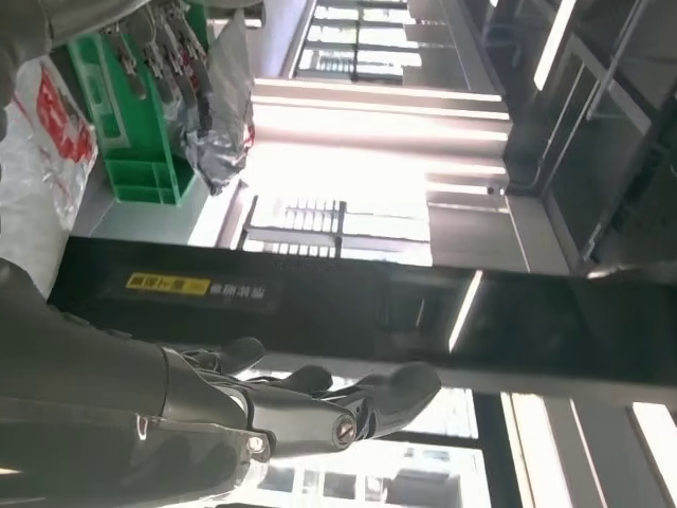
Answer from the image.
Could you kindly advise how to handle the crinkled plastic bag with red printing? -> Grip it gently to avoid tearing it
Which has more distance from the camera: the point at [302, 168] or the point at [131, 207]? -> I'd go with the point at [302, 168].
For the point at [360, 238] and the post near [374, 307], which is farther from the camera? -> The point at [360, 238] is further.
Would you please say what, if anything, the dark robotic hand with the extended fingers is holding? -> Nothing that can be seen
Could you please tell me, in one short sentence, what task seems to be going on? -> A robotic hand seems to be reaching across a work area, though the exact task isn't clear.
